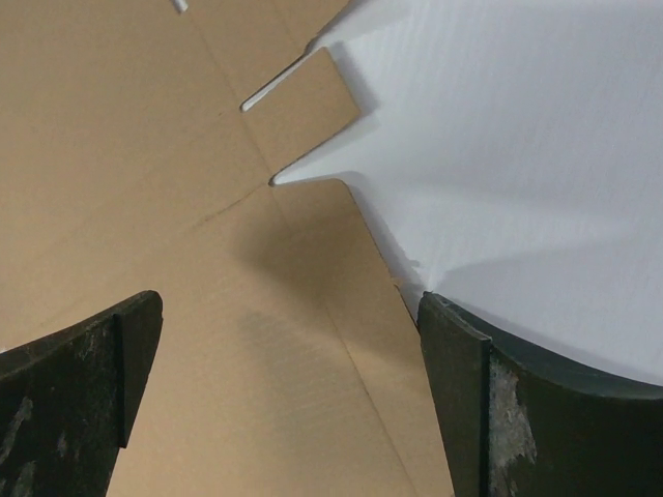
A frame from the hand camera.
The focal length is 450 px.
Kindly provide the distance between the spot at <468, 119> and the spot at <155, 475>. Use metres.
~0.218 metres

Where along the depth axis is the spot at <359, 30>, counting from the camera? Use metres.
Around 0.143 metres.

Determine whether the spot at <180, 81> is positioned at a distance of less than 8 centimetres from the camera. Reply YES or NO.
NO

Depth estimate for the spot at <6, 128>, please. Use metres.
Around 0.201 metres.

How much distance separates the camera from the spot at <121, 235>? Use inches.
7.6 inches from the camera.

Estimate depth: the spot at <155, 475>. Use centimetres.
Maybe 22.1 centimetres.

